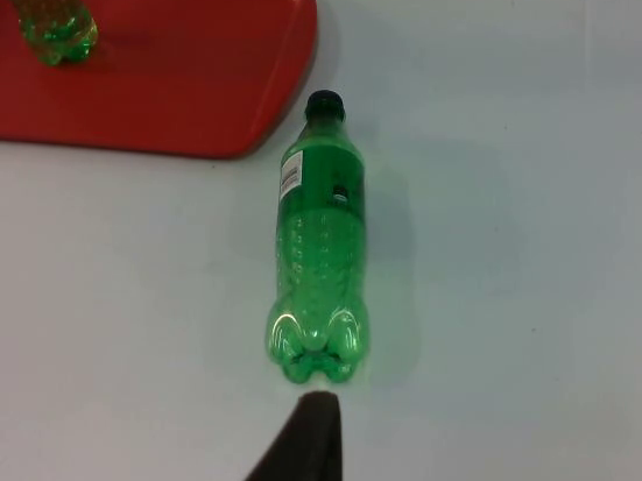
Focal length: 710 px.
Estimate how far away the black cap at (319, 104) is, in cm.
55.2
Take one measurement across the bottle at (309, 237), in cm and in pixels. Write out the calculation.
Physical size: about 5.7 cm
Opposite edges: (276, 237), (365, 237)
Apparent size = 365 - 276 = 89 px
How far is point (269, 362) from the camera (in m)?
0.450
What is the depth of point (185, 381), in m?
0.443
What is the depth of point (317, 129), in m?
0.522
